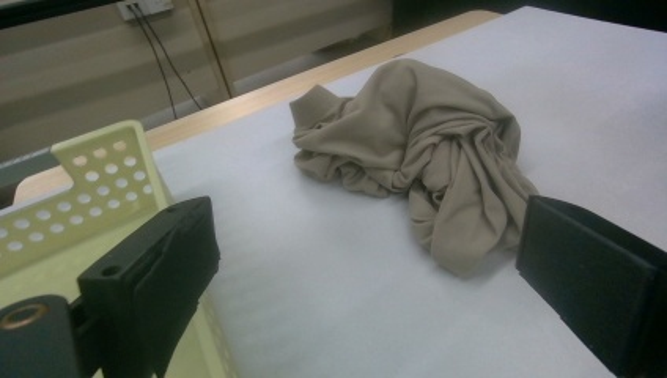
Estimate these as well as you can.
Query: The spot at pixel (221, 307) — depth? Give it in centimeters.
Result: 23cm.
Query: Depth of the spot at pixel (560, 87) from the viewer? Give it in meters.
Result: 0.39m.
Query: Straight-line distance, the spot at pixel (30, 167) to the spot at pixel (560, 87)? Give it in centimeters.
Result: 51cm.
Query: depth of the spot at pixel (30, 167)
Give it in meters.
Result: 0.25m.
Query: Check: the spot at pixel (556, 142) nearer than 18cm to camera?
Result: No.
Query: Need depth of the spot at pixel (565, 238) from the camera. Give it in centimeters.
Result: 8cm.
